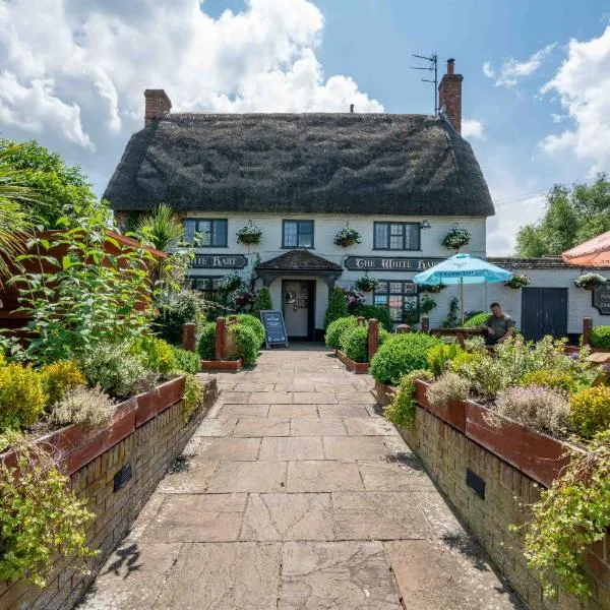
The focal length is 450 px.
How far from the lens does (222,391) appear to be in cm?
701

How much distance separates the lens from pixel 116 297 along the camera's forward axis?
4086 millimetres

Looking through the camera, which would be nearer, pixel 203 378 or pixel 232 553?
pixel 232 553

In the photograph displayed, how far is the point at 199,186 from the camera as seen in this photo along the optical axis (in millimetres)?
16641

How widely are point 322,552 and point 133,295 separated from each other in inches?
114

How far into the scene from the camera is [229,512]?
322 cm

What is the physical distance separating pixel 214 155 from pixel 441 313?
10.7 metres

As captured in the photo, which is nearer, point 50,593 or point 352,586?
point 50,593

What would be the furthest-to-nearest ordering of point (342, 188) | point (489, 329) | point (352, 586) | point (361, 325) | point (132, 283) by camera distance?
point (342, 188), point (361, 325), point (489, 329), point (132, 283), point (352, 586)

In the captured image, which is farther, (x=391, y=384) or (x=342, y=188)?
(x=342, y=188)

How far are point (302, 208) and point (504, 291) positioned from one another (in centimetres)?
785

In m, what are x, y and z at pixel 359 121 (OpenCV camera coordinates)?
(2.33, -7.85, 19.16)

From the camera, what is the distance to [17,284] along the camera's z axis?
5598mm

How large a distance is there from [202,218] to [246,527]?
14853 mm

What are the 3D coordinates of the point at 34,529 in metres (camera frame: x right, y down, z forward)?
(-1.05, 0.87, 1.74)

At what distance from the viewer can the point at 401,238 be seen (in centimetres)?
1669

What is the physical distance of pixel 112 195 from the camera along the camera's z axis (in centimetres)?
1639

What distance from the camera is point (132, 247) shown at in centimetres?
458

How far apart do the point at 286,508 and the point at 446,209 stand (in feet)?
48.7

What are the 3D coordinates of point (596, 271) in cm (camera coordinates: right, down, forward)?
(1032, -117, 1586)

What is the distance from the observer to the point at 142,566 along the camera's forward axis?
2596 mm

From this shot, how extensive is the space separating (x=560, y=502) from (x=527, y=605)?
0.85 meters

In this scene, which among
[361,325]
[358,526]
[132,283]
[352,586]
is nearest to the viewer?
[352,586]
